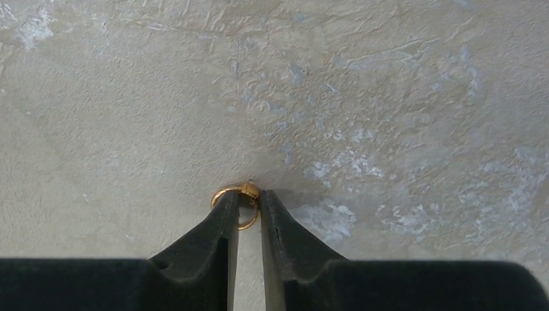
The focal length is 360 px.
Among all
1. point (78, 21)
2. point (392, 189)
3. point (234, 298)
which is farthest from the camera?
point (234, 298)

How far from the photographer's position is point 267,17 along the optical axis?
12.6cm

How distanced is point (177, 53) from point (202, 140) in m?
0.034

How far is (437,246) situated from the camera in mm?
161

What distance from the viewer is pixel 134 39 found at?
0.421 feet

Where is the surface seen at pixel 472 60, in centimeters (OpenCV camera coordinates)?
(7.0, -3.4, 13.1)

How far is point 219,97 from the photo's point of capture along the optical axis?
0.136m

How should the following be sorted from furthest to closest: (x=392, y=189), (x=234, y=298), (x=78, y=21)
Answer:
1. (x=234, y=298)
2. (x=392, y=189)
3. (x=78, y=21)

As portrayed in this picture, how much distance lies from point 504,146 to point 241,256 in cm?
11.7

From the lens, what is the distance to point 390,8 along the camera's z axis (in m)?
0.125

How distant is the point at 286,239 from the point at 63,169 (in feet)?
0.362

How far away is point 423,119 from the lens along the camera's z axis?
139 millimetres

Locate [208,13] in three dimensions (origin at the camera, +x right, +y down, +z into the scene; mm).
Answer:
(-23, -50, 125)

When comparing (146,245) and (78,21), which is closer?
(78,21)

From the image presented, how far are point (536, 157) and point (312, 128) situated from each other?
0.088 m

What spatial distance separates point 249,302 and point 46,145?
0.117 m

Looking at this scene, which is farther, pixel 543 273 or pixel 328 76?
pixel 543 273

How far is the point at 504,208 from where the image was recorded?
0.503 feet

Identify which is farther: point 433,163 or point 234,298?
point 234,298

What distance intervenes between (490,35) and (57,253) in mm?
203

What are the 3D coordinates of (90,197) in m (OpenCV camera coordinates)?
(-0.081, 0.018, 0.153)

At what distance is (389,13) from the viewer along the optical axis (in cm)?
12.6

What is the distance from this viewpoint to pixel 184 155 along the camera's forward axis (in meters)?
0.145
